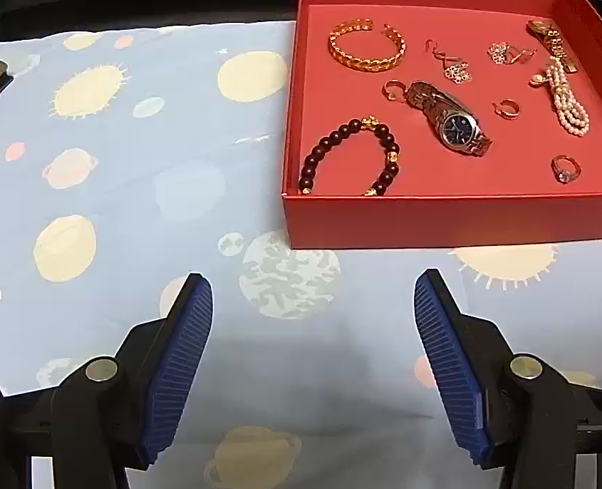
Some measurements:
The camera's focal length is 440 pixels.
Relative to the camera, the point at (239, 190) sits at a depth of 0.254 meters.
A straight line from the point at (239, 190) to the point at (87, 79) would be 0.184 meters long.
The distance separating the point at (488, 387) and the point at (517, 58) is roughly 0.311 meters.
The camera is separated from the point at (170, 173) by 0.263 meters.
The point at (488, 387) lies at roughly 0.076 meters from the camera.
